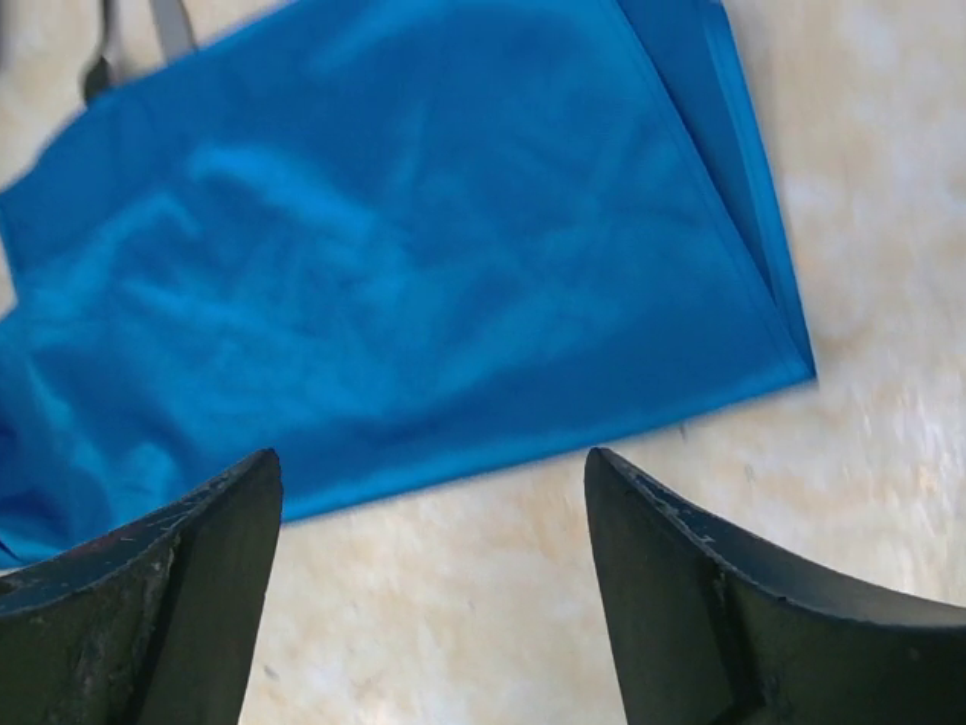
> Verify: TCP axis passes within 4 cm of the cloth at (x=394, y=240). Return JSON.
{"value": false}
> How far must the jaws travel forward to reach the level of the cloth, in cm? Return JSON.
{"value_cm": 17.4}
